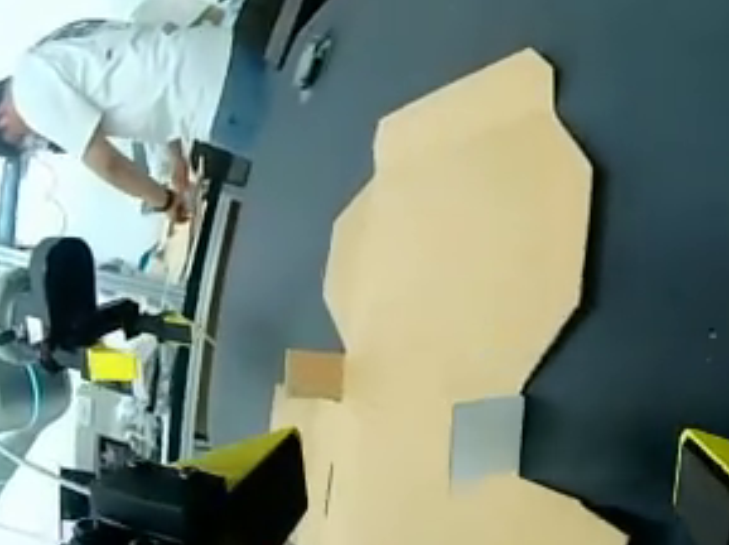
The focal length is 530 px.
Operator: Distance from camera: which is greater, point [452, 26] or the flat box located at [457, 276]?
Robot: Point [452, 26] is further away.
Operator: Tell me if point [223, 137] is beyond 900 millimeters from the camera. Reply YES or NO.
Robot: YES
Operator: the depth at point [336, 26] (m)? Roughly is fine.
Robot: 0.65 meters.
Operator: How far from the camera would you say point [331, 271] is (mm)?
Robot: Looks like 456 millimeters.
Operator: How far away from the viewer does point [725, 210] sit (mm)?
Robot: Close to 157 millimeters.
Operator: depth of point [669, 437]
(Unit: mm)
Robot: Around 162 millimeters.
